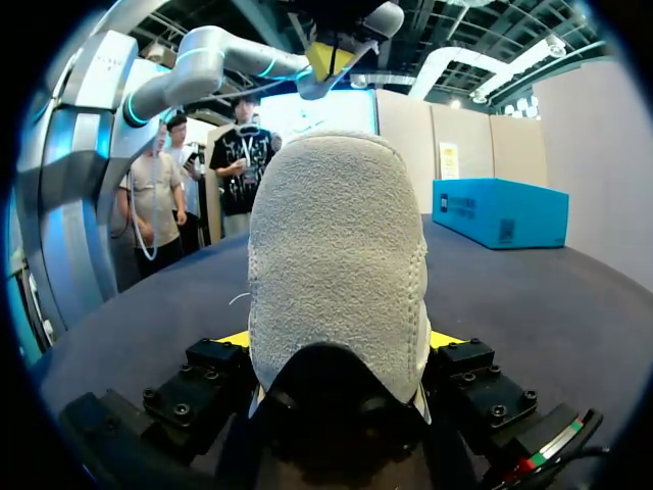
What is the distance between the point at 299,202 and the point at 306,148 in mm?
22

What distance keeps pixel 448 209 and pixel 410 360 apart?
0.577 m

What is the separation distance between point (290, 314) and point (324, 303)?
13 mm

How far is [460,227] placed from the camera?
481 millimetres

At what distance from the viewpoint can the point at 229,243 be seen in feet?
1.597

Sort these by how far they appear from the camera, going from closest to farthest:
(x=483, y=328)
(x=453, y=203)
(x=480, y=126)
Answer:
(x=483, y=328) → (x=453, y=203) → (x=480, y=126)

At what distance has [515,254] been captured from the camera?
31.1 cm

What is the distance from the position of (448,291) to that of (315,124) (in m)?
1.848

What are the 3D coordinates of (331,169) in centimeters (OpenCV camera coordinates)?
(-0.4, -2.9, 7.4)

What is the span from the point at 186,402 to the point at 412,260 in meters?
0.092

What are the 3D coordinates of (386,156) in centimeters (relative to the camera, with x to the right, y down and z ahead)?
(1.8, -3.7, 7.7)

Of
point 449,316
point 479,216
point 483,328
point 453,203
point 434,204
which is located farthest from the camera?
point 434,204

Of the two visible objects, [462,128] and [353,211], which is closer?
[353,211]

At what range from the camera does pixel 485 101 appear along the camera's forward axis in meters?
3.317

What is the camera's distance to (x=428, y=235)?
0.486 meters

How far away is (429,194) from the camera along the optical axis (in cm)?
201.9

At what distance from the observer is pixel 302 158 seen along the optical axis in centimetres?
7.6

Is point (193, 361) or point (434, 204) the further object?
point (434, 204)

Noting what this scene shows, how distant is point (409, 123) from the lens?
1.777 meters

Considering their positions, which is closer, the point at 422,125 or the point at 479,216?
the point at 479,216

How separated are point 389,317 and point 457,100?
5.768 metres

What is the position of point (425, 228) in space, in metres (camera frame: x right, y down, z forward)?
(0.238, -0.064, 0.568)

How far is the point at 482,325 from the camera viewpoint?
0.151 meters
